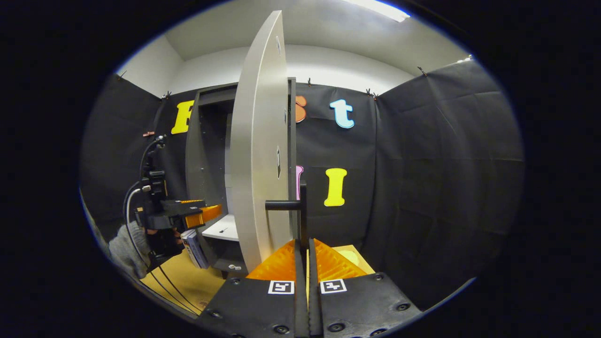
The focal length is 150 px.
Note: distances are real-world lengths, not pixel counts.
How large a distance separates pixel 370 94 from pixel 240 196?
1397 millimetres

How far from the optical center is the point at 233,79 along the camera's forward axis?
1.017 meters

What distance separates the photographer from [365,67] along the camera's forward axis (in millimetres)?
1109

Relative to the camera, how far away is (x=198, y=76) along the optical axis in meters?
0.945

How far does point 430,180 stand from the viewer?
0.631m

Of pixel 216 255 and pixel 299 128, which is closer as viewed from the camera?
pixel 216 255

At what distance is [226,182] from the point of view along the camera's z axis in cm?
67.4

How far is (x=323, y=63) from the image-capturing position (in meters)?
1.050

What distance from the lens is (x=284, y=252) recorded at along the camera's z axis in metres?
0.108

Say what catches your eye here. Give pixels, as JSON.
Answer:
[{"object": "yellowish wooden table", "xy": [188, 281]}, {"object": "pale round coaster", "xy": [350, 257]}, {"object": "door", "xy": [256, 164]}]

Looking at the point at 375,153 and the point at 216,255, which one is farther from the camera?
the point at 375,153

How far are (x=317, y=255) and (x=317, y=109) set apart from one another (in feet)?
3.485

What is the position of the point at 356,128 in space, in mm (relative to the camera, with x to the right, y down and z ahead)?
(408, -377, 1032)

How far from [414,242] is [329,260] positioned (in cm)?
100.0

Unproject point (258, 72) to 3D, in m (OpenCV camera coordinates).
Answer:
(-0.036, -0.095, 0.096)

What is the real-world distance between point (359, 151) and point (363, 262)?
0.840 m

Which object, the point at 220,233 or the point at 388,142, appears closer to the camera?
the point at 220,233

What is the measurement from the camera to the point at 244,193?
0.102m
